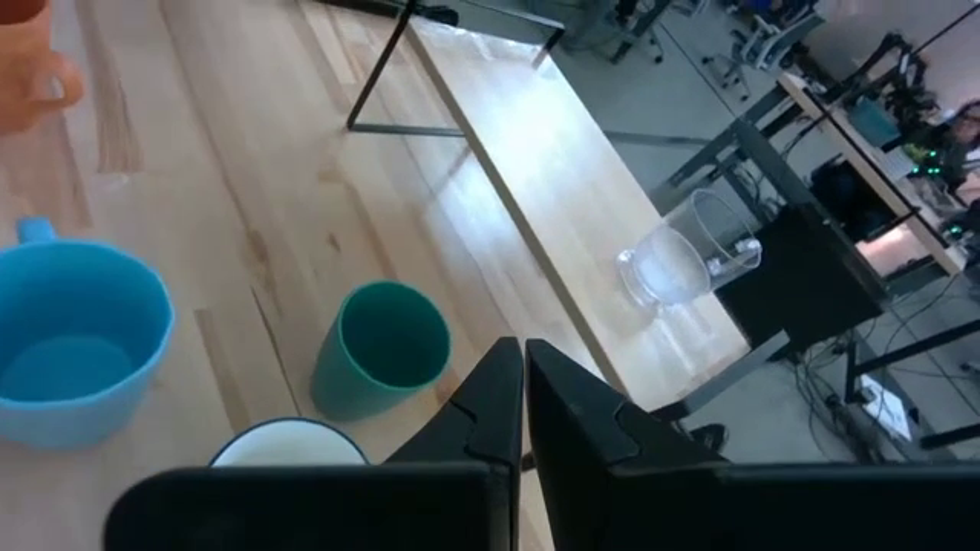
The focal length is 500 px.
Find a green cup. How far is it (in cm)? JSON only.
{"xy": [383, 358], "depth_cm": 38.6}
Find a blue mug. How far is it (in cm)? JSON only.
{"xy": [86, 311], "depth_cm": 28.7}
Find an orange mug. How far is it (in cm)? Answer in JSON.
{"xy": [32, 63], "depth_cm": 32.4}
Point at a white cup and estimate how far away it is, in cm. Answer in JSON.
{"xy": [287, 443], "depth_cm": 24.8}
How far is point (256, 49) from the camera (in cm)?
53.7
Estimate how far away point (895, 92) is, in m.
2.827
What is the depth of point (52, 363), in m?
0.291
